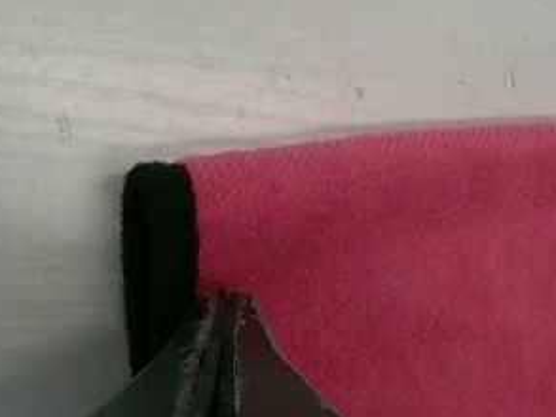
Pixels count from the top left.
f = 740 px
how far between the spot at pixel <350, 364> and the spot at pixel <361, 71>
(Unit: cm) Format: JSON
Answer: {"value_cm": 7.1}
in the picture how much farther away the spot at pixel <448, 192> is than the spot at pixel <156, 171>
(Unit: cm) Format: JSON
Answer: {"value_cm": 3.1}
depth check: the spot at pixel <95, 389> beyond the spot at pixel <427, 188>? Format: JSON
Answer: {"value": false}
What's the 3D distance the spot at pixel <95, 389> to the spot at pixel <448, 192>, in cm? Format: JSON
Answer: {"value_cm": 9.4}
Taking 30 centimetres as the threshold, is the spot at pixel <350, 364> beyond it from the camera? Format: JSON
Answer: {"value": false}
What distance separates the spot at pixel <361, 71> from the camera, in cm? Format: JSON
Answer: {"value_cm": 18.3}
Depth to the spot at pixel <528, 165>, please. (Unit: cm) Format: JSON
Answer: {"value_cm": 19.2}
Find the distance between the spot at pixel <156, 171> and the spot at pixel <528, 165>. (Unit: cm) Format: JSON
Answer: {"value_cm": 9.9}
